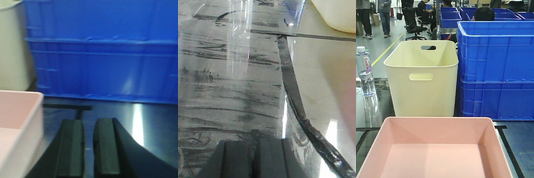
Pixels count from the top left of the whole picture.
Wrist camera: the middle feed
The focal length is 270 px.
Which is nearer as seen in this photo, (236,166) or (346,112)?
(236,166)

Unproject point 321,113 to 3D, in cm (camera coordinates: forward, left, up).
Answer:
(25.8, -5.2, -2.4)

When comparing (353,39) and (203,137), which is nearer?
(203,137)

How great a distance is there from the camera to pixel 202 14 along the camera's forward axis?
50.8cm

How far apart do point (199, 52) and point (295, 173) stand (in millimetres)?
295

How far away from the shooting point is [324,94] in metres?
0.292

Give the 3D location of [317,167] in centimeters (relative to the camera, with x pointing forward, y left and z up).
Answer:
(19.7, -3.7, -5.7)

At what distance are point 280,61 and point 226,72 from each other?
0.271 feet

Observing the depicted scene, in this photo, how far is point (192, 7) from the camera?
53.9 cm

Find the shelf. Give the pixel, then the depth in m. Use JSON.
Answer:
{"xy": [194, 80], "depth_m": 0.284}

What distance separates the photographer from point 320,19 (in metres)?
0.566

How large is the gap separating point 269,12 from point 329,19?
0.443 feet

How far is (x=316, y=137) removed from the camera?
0.745ft

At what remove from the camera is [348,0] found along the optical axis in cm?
45.9

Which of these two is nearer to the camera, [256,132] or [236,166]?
[236,166]

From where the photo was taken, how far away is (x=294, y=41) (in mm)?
432

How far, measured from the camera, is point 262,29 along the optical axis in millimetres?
468
